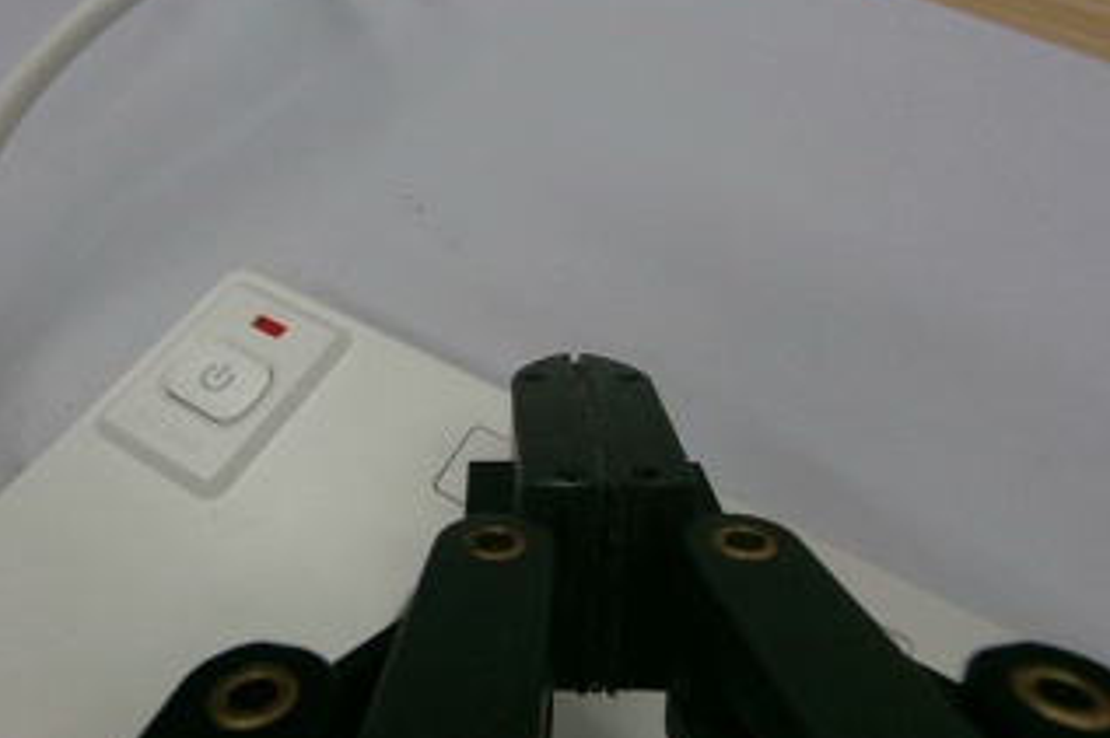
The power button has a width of 13 mm.
